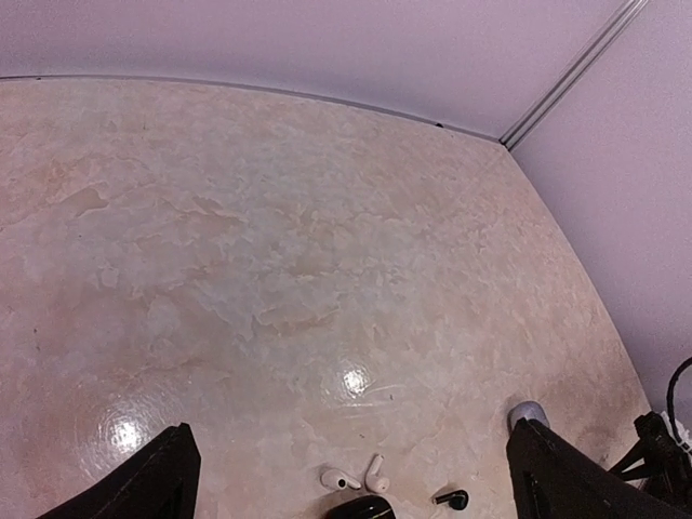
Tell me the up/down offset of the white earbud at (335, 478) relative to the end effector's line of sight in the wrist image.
15.8 centimeters down.
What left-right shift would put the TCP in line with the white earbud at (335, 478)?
0.9 centimeters to the left.
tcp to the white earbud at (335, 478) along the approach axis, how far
8.6 centimeters.
